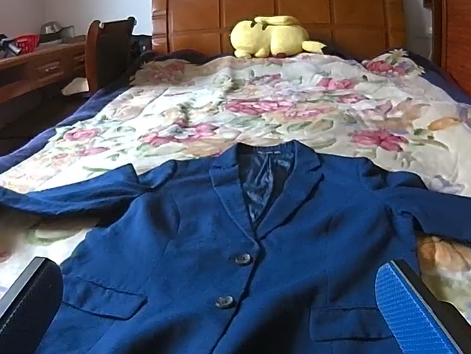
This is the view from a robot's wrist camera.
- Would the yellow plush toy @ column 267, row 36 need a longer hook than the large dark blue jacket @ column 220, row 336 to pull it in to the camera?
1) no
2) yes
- 2
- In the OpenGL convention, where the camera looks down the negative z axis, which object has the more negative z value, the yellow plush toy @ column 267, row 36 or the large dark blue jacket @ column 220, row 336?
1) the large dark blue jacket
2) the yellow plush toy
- 2
